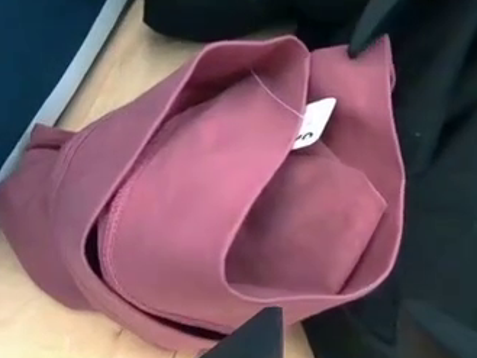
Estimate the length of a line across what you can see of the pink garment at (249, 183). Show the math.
Real size ≈ 17.0 cm
Edge pixels: (16, 253), (397, 140)
Apparent size = √((397 - 16)² + (253 - 140)²) = 397 px
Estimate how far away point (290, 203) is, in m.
0.167
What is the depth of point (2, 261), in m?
0.222
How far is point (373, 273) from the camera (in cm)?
16.0
